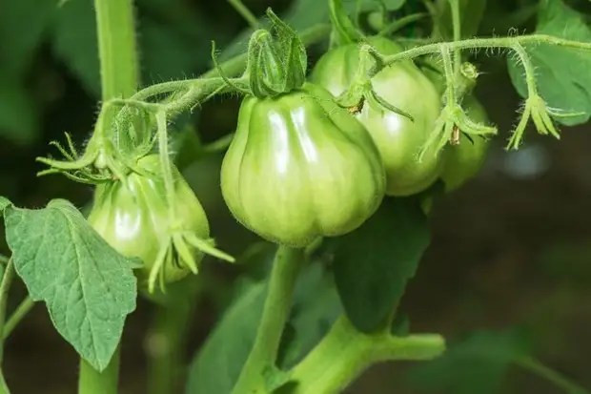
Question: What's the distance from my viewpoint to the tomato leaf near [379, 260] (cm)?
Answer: Roughly 67.9 cm from the viewpoint.

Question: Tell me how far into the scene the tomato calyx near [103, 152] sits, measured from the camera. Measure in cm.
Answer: Roughly 55.1 cm from the viewpoint.

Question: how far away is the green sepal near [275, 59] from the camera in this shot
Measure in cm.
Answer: Close to 55.1 cm.

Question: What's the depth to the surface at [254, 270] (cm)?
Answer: Somewhere near 85.3 cm.

